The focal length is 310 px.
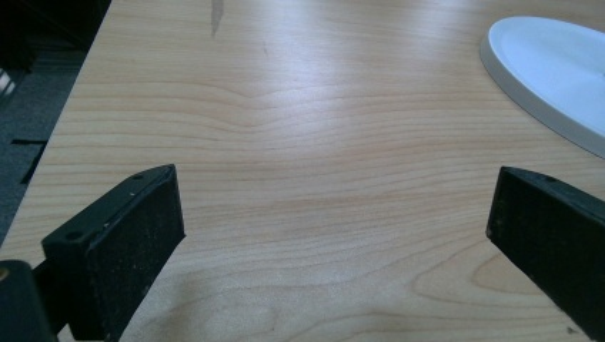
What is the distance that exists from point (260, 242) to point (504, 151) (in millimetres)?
156

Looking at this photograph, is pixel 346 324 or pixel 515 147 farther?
pixel 515 147

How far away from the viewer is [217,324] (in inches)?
4.07

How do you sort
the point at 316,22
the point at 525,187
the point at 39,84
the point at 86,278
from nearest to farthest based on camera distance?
the point at 86,278 < the point at 525,187 < the point at 316,22 < the point at 39,84

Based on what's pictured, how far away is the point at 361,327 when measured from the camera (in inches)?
4.31

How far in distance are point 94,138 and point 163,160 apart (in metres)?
0.034

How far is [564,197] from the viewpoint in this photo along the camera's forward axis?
0.071m

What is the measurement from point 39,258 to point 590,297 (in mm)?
158

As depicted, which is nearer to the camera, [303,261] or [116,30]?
[303,261]

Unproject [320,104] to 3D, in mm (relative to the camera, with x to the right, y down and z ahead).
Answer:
(10, -40, 184)

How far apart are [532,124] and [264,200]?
0.627 feet

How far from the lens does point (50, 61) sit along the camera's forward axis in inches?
44.97

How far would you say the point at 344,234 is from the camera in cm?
13.2

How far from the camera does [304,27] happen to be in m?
0.241

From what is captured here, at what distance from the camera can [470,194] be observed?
157 millimetres

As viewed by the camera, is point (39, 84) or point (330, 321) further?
point (39, 84)

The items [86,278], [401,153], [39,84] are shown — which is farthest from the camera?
[39,84]

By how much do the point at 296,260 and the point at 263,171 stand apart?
45mm

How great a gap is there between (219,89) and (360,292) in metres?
0.132

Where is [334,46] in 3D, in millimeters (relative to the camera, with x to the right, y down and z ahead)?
(24, -93, 231)

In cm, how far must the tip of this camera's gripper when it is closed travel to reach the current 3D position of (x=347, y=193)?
3.7

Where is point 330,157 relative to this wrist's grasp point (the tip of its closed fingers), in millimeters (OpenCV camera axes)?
(4, -9, 47)

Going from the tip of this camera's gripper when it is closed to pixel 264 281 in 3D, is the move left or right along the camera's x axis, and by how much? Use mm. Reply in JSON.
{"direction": "left", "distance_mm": 24}

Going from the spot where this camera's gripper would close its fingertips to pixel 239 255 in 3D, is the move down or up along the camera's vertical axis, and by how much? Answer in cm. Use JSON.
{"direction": "down", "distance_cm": 3.1}

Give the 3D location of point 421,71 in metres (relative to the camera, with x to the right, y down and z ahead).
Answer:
(0.087, -0.073, 0.227)

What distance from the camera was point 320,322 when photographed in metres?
0.108

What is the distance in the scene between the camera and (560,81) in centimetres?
23.1
